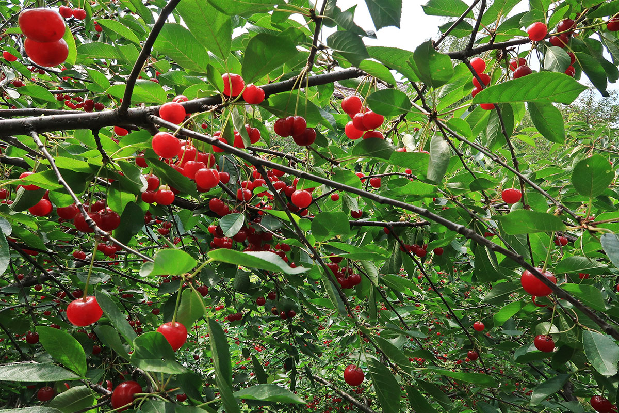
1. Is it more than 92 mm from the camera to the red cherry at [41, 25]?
Yes
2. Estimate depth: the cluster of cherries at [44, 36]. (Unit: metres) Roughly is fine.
0.20 m
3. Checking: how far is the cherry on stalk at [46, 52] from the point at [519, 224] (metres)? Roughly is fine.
0.25 m
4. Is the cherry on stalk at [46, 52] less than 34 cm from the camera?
Yes
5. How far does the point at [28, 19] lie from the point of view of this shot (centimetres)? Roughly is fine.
19 cm
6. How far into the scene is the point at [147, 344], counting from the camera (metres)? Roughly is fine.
0.18 m
